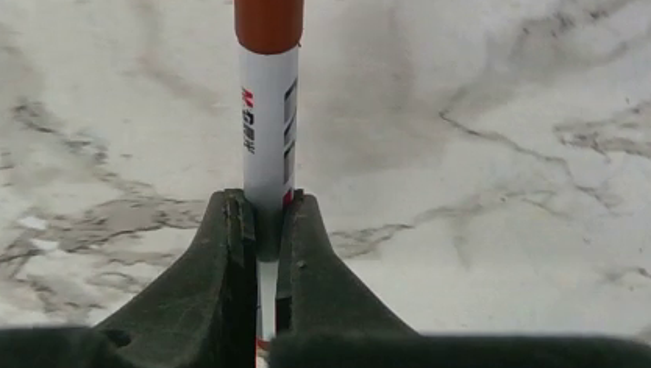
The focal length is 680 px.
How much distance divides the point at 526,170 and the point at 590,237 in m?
0.033

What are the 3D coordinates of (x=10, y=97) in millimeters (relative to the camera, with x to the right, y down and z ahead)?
(-90, -25, 187)

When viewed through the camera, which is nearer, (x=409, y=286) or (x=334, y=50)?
(x=334, y=50)

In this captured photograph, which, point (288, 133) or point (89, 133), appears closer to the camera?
point (288, 133)

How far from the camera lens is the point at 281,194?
132 mm

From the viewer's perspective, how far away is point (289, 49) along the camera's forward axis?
10.7 centimetres

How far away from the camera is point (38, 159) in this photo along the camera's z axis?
200 millimetres

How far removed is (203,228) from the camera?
11.6cm

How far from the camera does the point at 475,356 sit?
0.035m

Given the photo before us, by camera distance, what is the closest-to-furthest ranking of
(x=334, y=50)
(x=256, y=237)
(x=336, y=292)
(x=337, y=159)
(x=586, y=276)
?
(x=336, y=292), (x=256, y=237), (x=334, y=50), (x=337, y=159), (x=586, y=276)

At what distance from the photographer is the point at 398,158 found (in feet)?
0.636

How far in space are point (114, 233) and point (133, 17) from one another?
0.076 m

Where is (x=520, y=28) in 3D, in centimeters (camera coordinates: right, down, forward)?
(4.9, -3.9, 16.9)

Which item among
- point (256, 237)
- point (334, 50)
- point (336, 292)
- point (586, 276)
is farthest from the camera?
point (586, 276)

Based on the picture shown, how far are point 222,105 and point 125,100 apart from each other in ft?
0.090

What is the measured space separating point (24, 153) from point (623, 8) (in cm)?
17.0

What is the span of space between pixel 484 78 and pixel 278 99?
0.082 m

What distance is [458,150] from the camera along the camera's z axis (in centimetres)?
19.2

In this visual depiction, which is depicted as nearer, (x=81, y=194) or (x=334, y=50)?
(x=334, y=50)

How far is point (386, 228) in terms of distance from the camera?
0.689 feet

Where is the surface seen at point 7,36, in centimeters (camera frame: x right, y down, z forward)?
(-8.6, -4.0, 17.6)

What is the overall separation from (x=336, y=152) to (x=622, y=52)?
3.12 inches

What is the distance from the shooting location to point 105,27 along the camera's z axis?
173 millimetres
